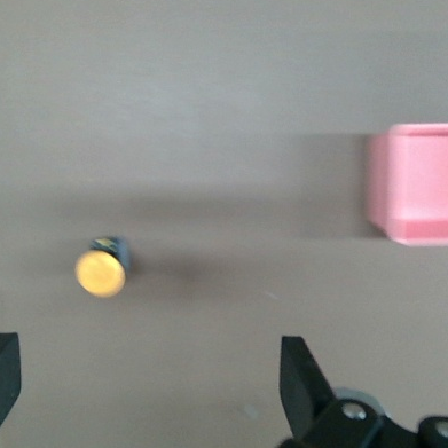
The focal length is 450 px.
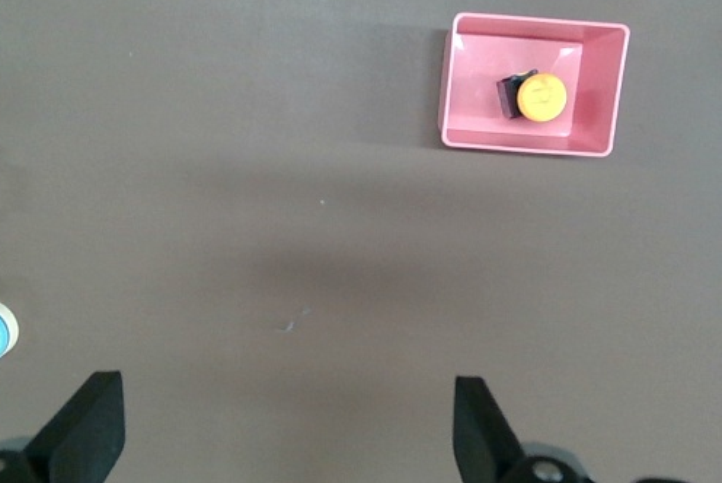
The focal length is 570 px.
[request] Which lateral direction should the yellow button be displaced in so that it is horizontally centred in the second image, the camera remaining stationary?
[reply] left
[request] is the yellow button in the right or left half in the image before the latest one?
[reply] left
